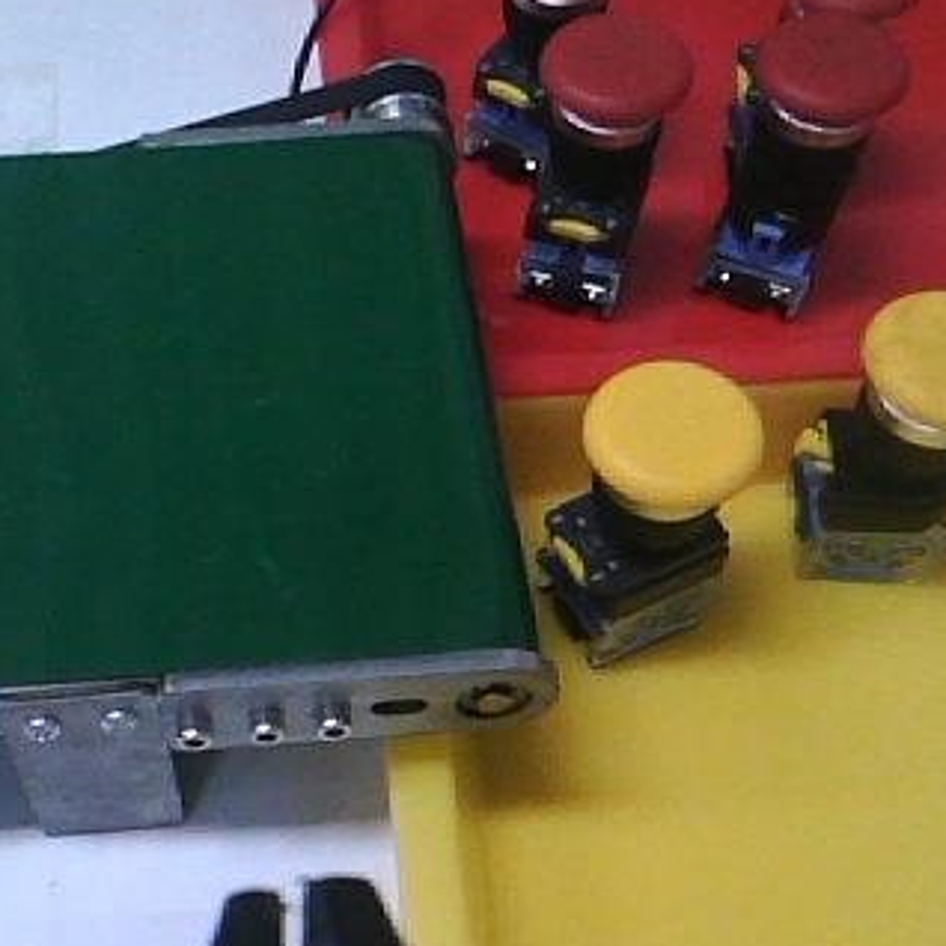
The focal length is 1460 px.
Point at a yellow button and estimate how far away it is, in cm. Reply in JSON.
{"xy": [670, 432], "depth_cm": 31.0}
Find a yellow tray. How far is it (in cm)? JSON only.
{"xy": [843, 923], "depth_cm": 33.3}
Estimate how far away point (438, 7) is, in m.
0.499
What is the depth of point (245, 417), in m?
0.323
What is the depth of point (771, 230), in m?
0.404
